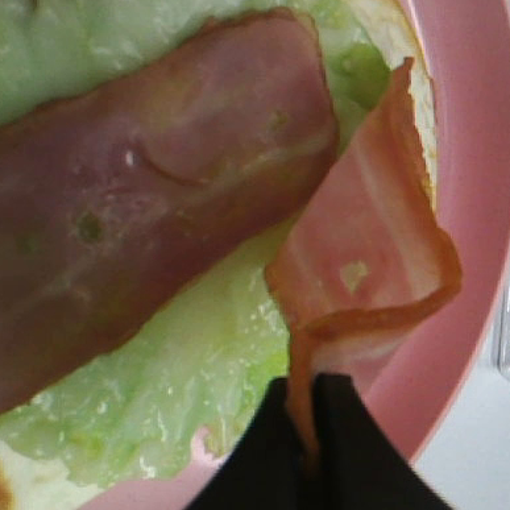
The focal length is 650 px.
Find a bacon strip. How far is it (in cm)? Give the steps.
Pixel: (40, 241)
Opposite edges: (35, 112), (143, 323)
Size in pixels = √((143 - 35)² + (323 - 112)²) = 237 px
True size ≈ 4.4 cm
Distance from the camera = focal length · true size / size in pixels = 650 · 4.4 / 237 = 12.1 cm
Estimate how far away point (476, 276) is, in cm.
20.2
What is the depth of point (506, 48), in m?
0.174
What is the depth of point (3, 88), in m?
0.110
